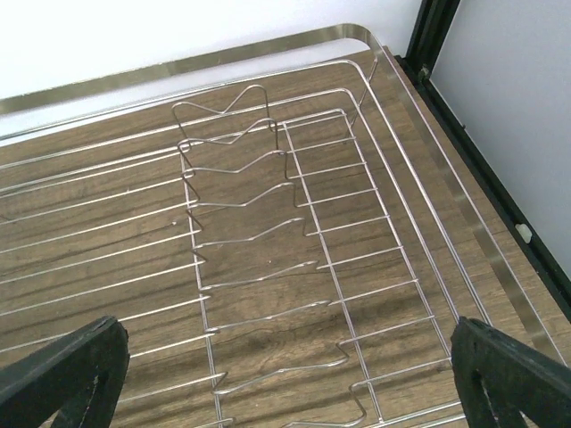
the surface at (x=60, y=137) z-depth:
41 centimetres
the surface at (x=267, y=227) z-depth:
34 centimetres
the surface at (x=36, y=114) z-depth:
39 centimetres
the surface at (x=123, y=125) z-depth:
41 centimetres
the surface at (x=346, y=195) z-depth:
35 centimetres
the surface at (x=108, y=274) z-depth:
33 centimetres
